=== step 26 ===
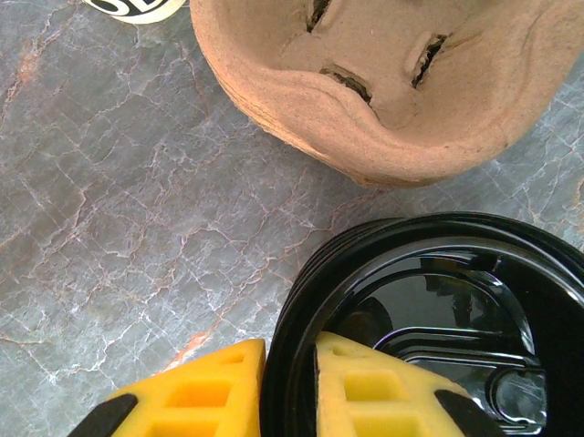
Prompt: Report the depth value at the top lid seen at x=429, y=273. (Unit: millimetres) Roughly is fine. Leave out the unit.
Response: 103

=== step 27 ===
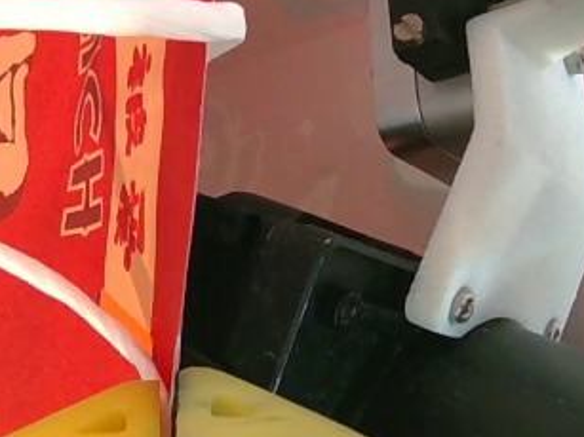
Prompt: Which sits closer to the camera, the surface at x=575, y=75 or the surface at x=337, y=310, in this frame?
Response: surface at x=337, y=310

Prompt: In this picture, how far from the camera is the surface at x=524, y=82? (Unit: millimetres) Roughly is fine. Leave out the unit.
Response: 134

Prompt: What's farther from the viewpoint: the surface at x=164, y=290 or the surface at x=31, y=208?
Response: surface at x=31, y=208

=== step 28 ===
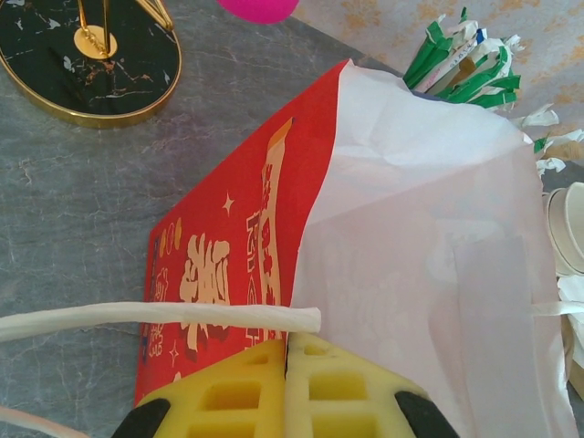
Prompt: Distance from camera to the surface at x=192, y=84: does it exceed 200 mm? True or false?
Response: True.

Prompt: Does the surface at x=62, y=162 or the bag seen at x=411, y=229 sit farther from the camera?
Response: surface at x=62, y=162

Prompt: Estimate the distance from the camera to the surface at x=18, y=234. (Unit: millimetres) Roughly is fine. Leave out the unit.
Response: 288

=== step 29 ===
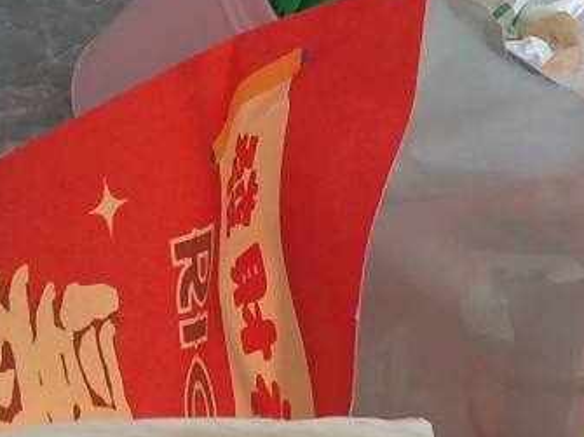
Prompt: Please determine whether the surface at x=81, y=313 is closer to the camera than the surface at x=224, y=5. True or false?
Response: True.

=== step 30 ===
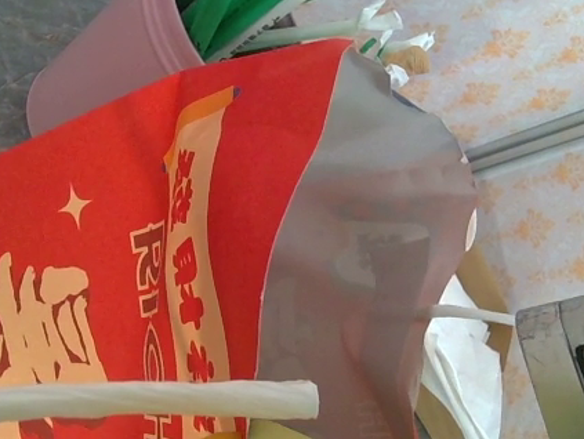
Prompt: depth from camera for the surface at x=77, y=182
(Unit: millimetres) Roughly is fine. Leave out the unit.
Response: 153

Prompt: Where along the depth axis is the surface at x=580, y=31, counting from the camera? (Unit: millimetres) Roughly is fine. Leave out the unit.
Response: 655

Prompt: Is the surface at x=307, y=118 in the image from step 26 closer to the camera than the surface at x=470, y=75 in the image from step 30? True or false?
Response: True.

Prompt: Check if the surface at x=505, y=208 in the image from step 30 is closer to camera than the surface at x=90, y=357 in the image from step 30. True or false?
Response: False.

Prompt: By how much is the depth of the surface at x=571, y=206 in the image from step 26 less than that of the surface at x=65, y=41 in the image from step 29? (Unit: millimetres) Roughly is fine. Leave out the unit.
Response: 223

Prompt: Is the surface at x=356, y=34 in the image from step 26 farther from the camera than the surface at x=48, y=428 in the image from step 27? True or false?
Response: True.

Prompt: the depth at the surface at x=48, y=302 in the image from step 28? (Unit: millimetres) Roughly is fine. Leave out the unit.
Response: 287

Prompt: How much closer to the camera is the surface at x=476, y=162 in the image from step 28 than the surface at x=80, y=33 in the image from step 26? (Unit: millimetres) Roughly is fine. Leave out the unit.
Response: 27

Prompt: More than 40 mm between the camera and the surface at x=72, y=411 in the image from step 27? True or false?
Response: True.

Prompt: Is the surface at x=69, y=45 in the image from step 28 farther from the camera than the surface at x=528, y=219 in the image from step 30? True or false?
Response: False.

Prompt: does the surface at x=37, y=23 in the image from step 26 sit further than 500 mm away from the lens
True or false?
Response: False.

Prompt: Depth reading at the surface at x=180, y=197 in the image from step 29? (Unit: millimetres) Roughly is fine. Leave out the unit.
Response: 139

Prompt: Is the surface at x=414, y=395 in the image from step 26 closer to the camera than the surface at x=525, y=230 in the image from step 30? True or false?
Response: True.

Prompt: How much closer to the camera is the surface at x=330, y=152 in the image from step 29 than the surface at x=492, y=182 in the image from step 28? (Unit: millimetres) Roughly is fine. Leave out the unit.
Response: 52

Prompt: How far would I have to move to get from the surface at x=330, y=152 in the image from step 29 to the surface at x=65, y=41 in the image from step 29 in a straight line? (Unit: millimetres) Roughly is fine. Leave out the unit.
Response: 318

